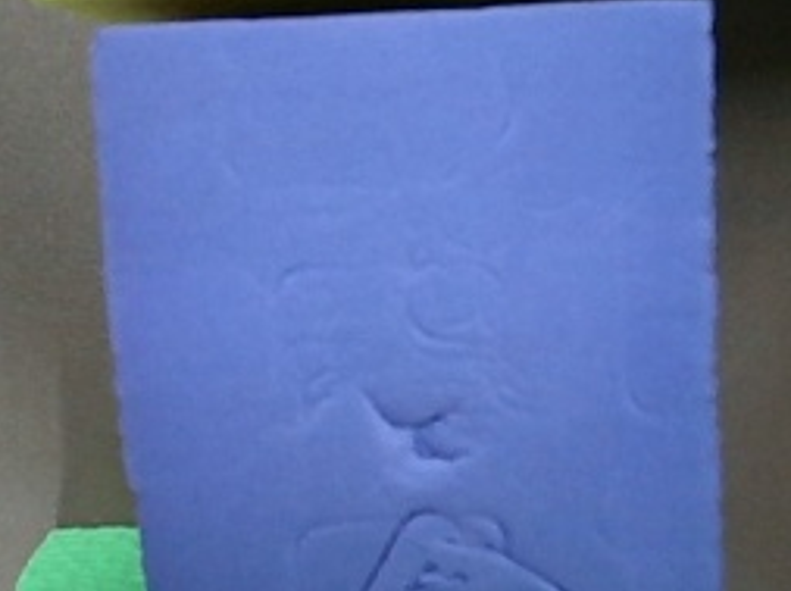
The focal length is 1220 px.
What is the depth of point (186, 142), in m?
0.117
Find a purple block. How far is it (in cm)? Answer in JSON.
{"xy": [411, 239], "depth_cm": 11.7}
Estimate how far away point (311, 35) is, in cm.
11.5
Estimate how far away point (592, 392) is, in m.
0.117
